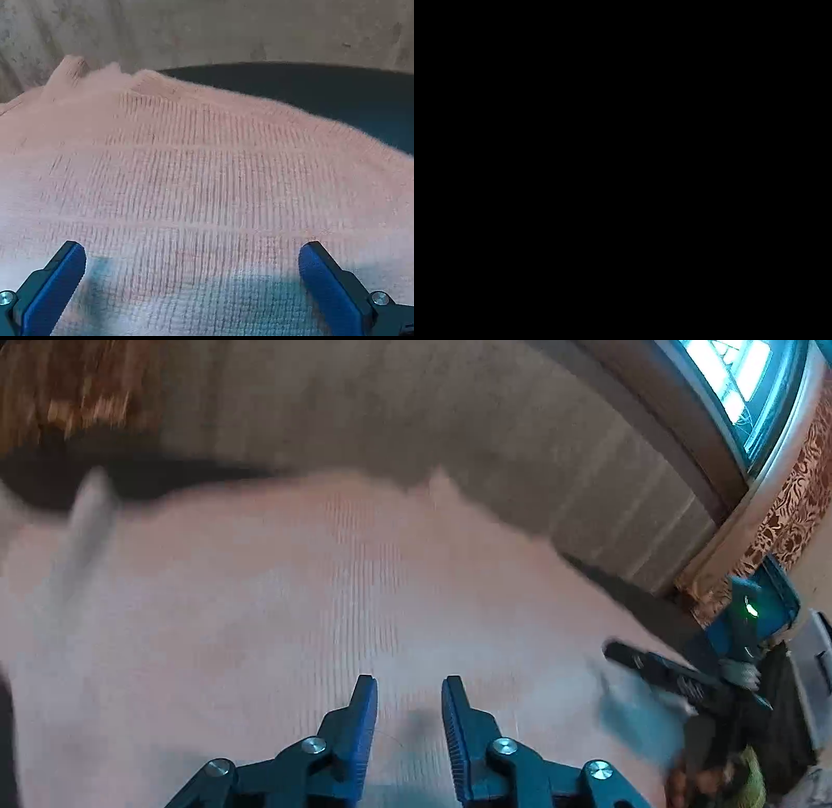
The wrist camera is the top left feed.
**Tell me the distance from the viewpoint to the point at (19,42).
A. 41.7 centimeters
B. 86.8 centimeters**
A

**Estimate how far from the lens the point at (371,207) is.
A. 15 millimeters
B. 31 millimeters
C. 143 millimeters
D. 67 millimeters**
C

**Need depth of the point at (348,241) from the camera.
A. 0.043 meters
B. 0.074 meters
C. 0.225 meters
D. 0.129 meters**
D

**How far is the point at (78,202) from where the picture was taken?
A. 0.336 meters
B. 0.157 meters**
B

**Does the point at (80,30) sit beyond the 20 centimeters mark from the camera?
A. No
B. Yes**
B

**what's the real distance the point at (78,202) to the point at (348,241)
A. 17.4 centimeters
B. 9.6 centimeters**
A

